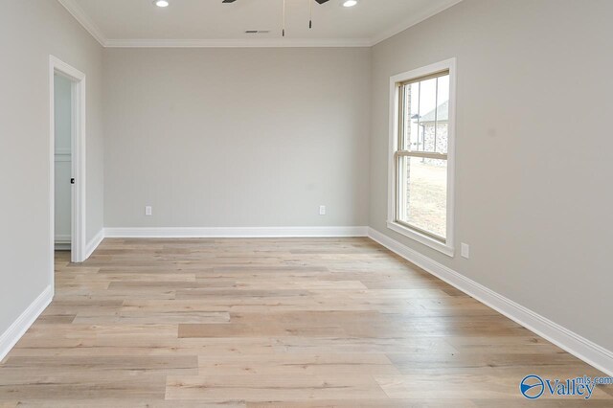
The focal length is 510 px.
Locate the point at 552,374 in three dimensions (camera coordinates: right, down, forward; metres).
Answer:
(1.31, 0.91, 2.72)

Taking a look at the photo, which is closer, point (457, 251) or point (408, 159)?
point (457, 251)

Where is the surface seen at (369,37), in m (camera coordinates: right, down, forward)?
(0.79, -2.08, 6.41)

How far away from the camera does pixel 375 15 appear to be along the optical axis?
5258 millimetres

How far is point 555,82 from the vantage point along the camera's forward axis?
10.4 ft

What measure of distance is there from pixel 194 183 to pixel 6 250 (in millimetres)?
3669

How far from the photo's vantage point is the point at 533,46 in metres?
3.38

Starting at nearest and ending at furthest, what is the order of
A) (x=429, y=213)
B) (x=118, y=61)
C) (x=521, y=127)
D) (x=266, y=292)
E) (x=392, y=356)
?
(x=392, y=356), (x=521, y=127), (x=266, y=292), (x=429, y=213), (x=118, y=61)

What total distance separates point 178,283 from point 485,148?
110 inches

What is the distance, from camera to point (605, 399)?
2.44m

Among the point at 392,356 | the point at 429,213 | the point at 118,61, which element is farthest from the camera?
the point at 118,61

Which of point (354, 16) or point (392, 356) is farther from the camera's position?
point (354, 16)

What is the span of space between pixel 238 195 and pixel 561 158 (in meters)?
4.36

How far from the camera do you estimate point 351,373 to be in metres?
2.72

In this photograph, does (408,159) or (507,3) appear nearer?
(507,3)

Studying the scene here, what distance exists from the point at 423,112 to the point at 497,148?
157cm

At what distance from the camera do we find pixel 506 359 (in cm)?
290

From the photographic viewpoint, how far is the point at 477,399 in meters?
2.44

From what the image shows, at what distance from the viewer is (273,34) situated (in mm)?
6090

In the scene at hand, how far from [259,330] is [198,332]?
387mm

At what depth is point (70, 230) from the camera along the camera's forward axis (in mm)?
5723

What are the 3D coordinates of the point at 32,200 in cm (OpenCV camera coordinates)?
(-190, -2, 353)

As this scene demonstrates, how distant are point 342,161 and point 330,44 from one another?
150 centimetres
